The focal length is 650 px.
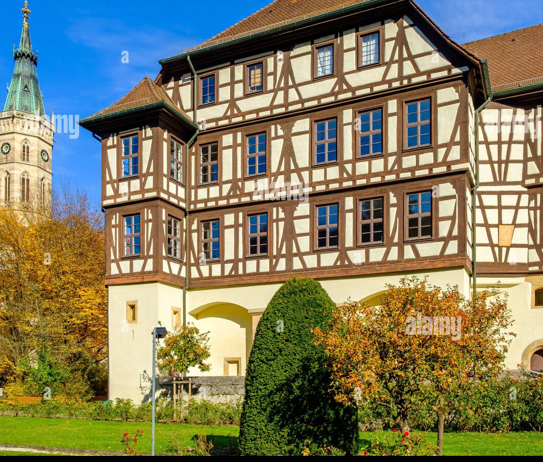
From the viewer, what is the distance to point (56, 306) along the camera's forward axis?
1244 inches

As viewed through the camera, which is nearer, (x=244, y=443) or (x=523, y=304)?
(x=244, y=443)

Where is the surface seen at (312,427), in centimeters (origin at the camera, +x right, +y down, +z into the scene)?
(63, 300, 993)

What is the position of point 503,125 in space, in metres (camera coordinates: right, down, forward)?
(8.06, -3.64, 22.25)

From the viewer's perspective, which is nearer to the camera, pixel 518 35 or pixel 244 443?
pixel 244 443

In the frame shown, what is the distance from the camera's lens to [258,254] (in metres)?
22.5

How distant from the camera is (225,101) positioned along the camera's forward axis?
78.2 feet

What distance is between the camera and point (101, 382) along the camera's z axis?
31.3m

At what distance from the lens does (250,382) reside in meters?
10.5

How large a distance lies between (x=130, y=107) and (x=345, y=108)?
7807 millimetres

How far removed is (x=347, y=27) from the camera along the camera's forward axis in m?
21.5

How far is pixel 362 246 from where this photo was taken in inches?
812

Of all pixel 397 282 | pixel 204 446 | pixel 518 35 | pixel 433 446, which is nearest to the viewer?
pixel 433 446

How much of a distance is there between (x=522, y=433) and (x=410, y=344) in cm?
731

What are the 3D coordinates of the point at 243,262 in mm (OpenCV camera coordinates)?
(-988, 1104, 22735)

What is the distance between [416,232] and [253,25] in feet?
34.2

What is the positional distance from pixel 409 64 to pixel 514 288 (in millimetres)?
8232

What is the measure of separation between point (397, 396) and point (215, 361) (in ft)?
46.7

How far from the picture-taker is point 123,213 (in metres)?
23.4

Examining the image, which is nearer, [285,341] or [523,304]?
[285,341]

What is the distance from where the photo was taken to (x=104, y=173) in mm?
24018

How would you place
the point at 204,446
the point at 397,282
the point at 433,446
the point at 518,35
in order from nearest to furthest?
1. the point at 433,446
2. the point at 204,446
3. the point at 397,282
4. the point at 518,35

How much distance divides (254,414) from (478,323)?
385 cm
